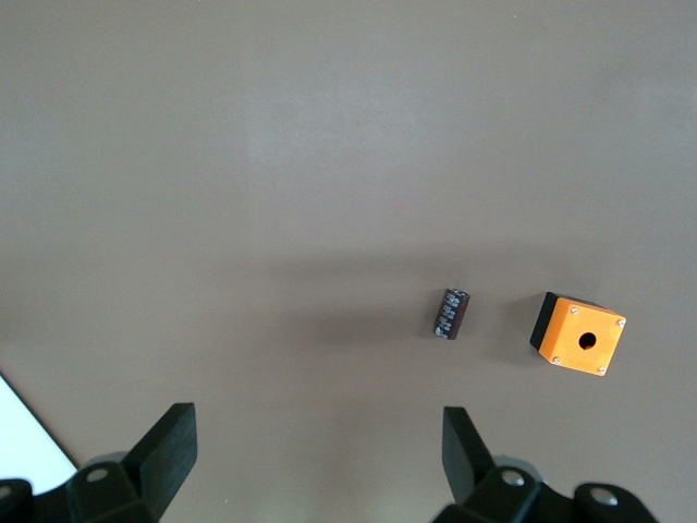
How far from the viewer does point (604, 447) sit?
60.8 centimetres

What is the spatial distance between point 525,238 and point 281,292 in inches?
12.91

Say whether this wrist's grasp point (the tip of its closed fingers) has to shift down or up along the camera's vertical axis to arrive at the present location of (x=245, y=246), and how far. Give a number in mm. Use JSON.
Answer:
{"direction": "up", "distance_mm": 81}

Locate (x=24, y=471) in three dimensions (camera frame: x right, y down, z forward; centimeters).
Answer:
(-47.9, 30.5, 61.4)

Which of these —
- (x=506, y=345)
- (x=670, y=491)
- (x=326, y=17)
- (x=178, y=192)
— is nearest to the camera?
(x=326, y=17)

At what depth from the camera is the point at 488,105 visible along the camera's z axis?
51.4 cm

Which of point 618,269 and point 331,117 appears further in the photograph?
point 618,269

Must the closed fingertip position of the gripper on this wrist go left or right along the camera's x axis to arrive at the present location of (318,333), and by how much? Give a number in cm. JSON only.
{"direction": "left", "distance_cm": 3.4}

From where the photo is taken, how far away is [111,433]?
23.89 inches

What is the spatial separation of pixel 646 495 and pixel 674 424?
119 millimetres

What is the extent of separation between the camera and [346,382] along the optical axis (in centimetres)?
58.9

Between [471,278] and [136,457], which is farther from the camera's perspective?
[471,278]

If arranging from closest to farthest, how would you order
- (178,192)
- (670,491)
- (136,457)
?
1. (136,457)
2. (178,192)
3. (670,491)

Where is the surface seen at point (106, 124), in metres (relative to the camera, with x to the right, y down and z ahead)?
(-0.305, -0.172, 0.520)

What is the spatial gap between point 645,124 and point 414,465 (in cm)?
55.1

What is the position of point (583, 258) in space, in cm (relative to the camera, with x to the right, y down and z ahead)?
(30.5, -0.6, 55.2)

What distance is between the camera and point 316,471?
0.618 meters

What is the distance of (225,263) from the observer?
1.820 ft

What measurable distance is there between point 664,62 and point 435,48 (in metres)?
0.278

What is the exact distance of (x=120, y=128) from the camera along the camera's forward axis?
0.521 meters

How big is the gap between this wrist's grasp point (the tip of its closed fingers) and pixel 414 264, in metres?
0.406

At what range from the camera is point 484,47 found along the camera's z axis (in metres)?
0.501

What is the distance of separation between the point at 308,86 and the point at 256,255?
0.221 meters

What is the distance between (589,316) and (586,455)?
250mm

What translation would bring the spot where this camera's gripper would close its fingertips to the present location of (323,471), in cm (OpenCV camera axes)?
(-2.9, 24.7, 45.4)

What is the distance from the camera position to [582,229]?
0.544 meters

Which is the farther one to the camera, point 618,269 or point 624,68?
point 618,269
